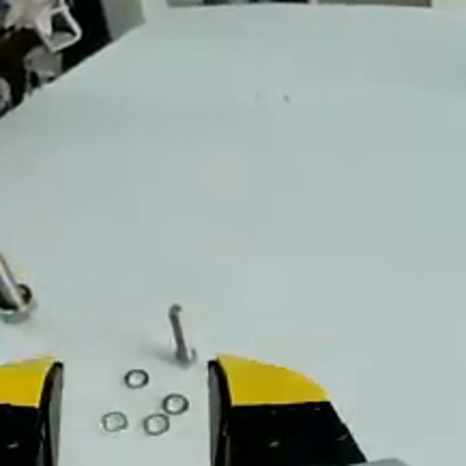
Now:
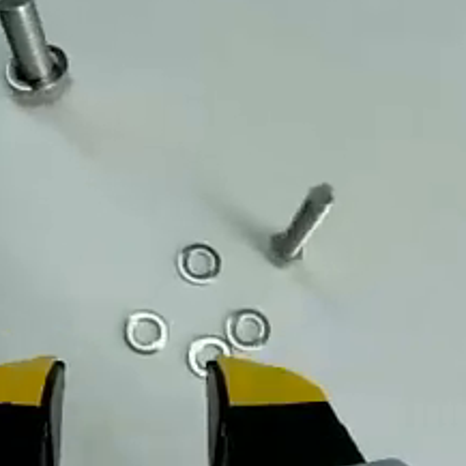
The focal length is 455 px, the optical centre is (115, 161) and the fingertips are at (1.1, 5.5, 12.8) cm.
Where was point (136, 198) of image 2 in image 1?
[92, 356]
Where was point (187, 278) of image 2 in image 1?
[131, 389]
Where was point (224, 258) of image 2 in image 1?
[150, 373]
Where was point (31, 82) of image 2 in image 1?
[12, 308]
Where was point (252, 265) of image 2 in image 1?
[168, 372]
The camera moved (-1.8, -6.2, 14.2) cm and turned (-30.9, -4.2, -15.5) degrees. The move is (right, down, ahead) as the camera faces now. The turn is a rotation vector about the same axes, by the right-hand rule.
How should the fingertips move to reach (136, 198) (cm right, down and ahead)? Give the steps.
Match in image 1: (92, 356)
Lens distortion: too large to triangulate
Depth: about 22.0 cm
Right of the camera = (x - centre x) * depth / focal length = (136 - 115) * 22.0 / 455 = 1.0 cm
Down from the camera = (y - centre y) * depth / focal length = (198 - 161) * 22.0 / 455 = 1.8 cm
From the fingertips = (right, down, depth) - fingertips = (1.0, 1.8, 22.0) - (1.1, 5.5, 12.8) = (-0.1, -3.7, 9.2) cm
Between the fingers? no
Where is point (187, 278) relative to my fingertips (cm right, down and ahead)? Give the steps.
Match in image 1: (131, 389)
Lens distortion: too large to triangulate
Depth: about 19.7 cm
Right of the camera: about 3.2 cm
Down from the camera: about 5.2 cm
From the fingertips = (right, down, depth) - fingertips = (3.2, 5.2, 19.7) - (1.1, 5.5, 12.8) = (2.1, -0.3, 6.9) cm
Between the fingers? no
